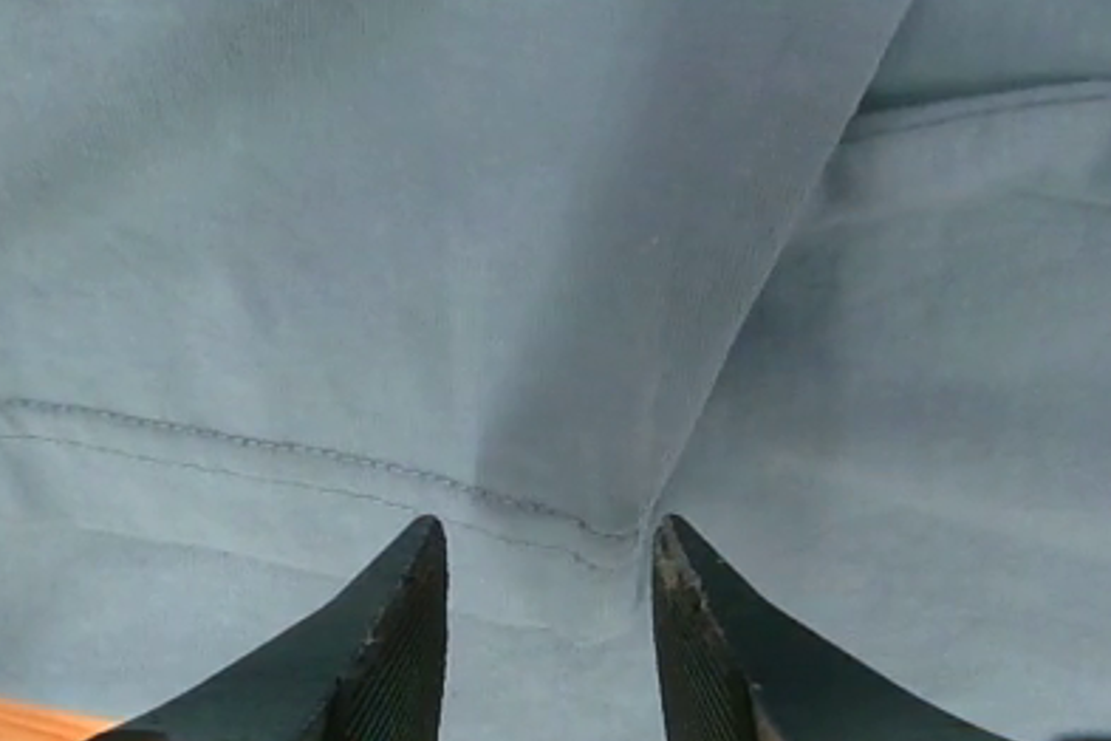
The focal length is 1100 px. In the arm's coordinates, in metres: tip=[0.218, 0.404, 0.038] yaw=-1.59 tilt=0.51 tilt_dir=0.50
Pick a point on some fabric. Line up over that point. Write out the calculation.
Fabric: at (900, 159)
Going straight down, the gripper lands at: (577, 511)
Error right in the picture ≈ 0.039 m
Error up in the picture ≈ 0.055 m
Picture right, in the arm's axes = (cos(yaw), sin(yaw)) = (cos(-1.59), sin(-1.59)) = (-0.019, -1.000)
Picture up, in the arm's axes = (-sin(yaw), cos(yaw)) = (1.000, -0.019)
Move = error right × picture right + error up × picture up = 0.039 × (-0.019, -1.000) + 0.055 × (1.000, -0.019) = (0.054, -0.040) m
Target = tip + move = (0.218, 0.404) + (0.054, -0.040) = (0.272, 0.364) m
Length of the move = √(0.054² + (-0.040)²) = 0.067 m
Lined up to begin with (within 0.02 m)? 0.067 ≥ 0.02, so no
